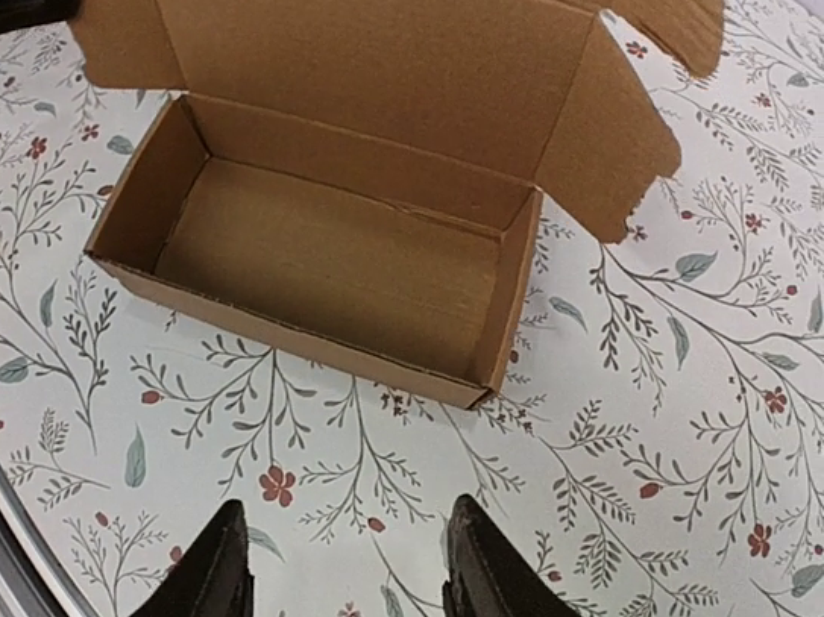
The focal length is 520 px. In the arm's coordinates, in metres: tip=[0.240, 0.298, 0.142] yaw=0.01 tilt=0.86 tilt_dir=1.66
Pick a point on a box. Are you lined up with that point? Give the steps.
Box: pixel (396, 67)
Where the gripper would land if lowered straight down: (376, 494)
Error right in the image ≈ 0.019 m
Error up in the image ≈ 0.146 m
Image right, in the arm's axes = (cos(yaw), sin(yaw)) = (cos(0.01), sin(0.01)) = (1.000, 0.010)
Image up, in the arm's axes = (-sin(yaw), cos(yaw)) = (-0.010, 1.000)
Move = error right * image right + error up * image up = 0.019 * (1.000, 0.010) + 0.146 * (-0.010, 1.000) = (0.018, 0.146) m
New position = tip + move = (0.240, 0.298) + (0.018, 0.146) = (0.258, 0.444) m
Distance to move = sqrt(0.018^2 + 0.146^2) = 0.147 m
Lined up (within 0.02 m)? 0.147 >= 0.02, so no
